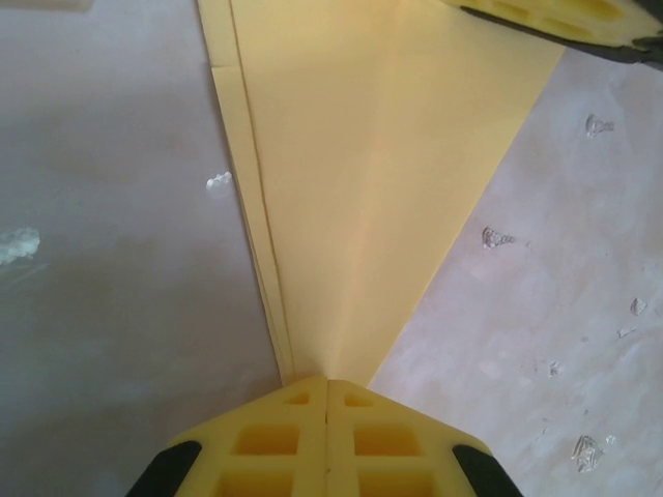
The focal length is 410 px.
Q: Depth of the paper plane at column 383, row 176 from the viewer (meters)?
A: 0.10 meters
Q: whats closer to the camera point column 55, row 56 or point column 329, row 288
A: point column 55, row 56
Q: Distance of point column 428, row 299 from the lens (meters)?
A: 0.11 meters
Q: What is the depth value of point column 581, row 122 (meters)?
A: 0.12 meters
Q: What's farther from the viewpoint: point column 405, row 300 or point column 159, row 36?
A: point column 405, row 300
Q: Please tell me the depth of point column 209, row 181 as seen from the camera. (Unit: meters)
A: 0.08 meters
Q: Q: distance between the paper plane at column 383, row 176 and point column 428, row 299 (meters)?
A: 0.03 meters
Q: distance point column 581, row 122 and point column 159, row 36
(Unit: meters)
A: 0.12 meters
